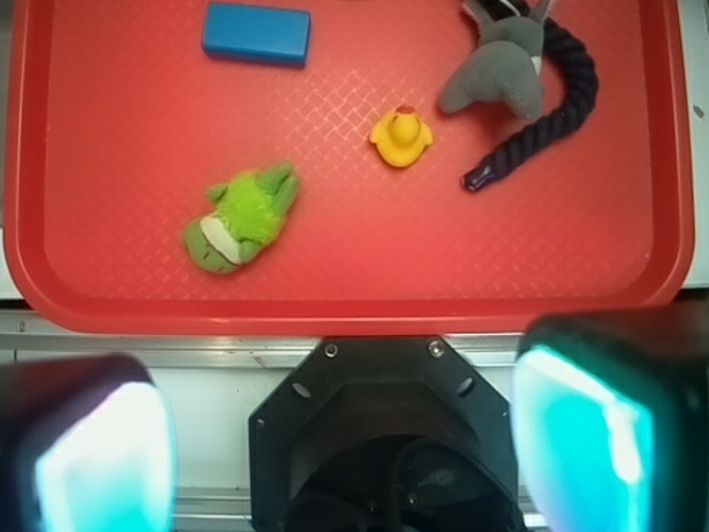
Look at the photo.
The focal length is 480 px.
how long the blue block seen at (x=258, y=35) in real life
Answer:
6.0 cm
Give me the width of the blue block seen at (x=258, y=35), please.
Answer:
3.2 cm
what's the real distance the yellow duck seen at (x=400, y=138) to the fuzzy green plush seen at (x=243, y=222)
Answer:
9.7 cm
how far is the red tray seen at (x=114, y=271) from the blue block seen at (x=258, y=35) in real life
Answer:
16.1 cm
